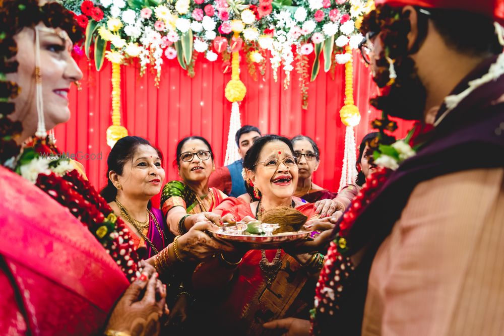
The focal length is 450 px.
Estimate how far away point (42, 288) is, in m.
0.94
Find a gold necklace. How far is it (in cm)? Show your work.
Position in the image: (140, 228)
Endpoints: (115, 200), (159, 251)
Span in pixels = sqrt((159 - 115)^2 + (251 - 200)^2) = 67 px
True span: about 28.4 cm
Distance from the camera = focal length * true span / span in pixels = 450 * 28.4 / 67 = 190.7 cm
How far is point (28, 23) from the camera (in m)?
1.00
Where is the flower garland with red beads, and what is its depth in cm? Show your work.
Position in the image: (87, 209)
Endpoints: (32, 144), (139, 275)
Span in pixels = sqrt((139 - 32)^2 + (275 - 144)^2) = 169 px
True span: about 42.9 cm
Distance from the camera = focal length * true span / span in pixels = 450 * 42.9 / 169 = 114.2 cm
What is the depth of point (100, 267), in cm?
103.7
